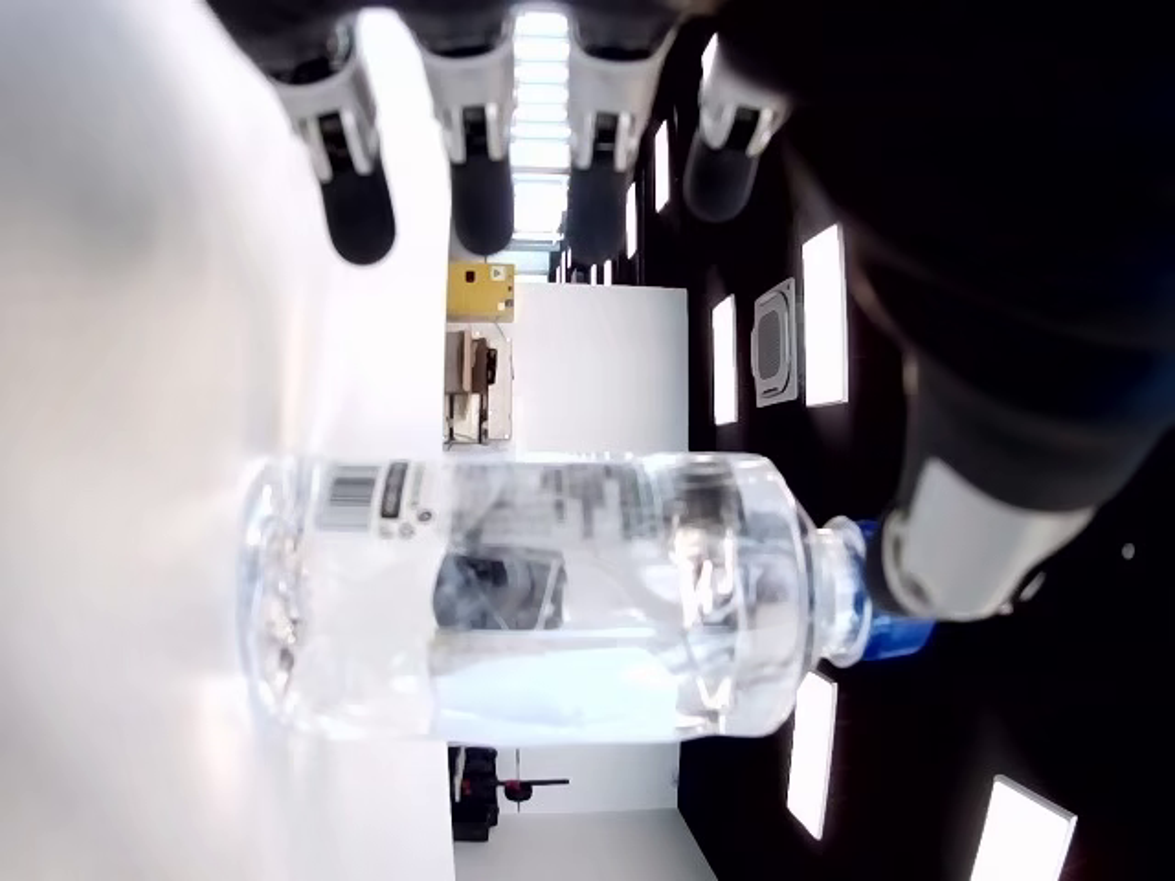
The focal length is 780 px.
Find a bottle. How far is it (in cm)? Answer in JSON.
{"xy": [467, 597], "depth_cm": 13.8}
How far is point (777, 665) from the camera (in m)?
0.144
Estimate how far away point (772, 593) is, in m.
0.144
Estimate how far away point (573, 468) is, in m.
0.157
